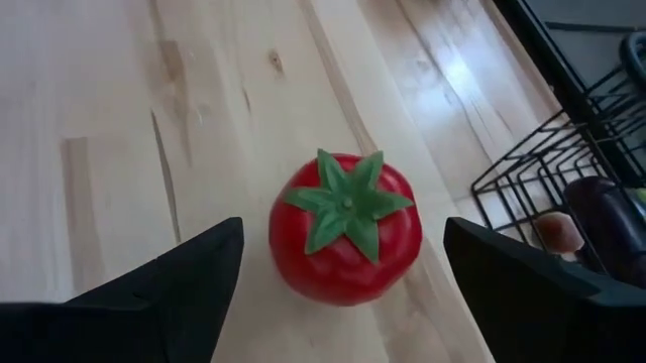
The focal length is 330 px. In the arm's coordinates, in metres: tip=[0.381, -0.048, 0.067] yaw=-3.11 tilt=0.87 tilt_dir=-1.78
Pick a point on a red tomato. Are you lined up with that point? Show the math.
Red tomato: pixel (344, 239)
Spot straight below the gripper: (338, 247)
Offset right in the image ≈ 0.003 m
Offset up in the image ≈ 0.004 m
Image right, in the arm's axes = (cos(yaw), sin(yaw)) = (cos(-3.11), sin(-3.11)) = (-1.000, -0.032)
Image up, in the arm's axes = (-sin(yaw), cos(yaw)) = (0.032, -1.000)
Move = offset right × image right + offset up × image up = 0.003 × (-1.000, -0.032) + 0.004 × (0.032, -1.000) = (-0.003, -0.004) m
New position = tip + move = (0.381, -0.048) + (-0.003, -0.004) = (0.378, -0.052) m
Length of the move = √((-0.003)² + (-0.004)²) = 0.005 m
Lined up (within 0.02 m)? 0.005 < 0.02, so yes
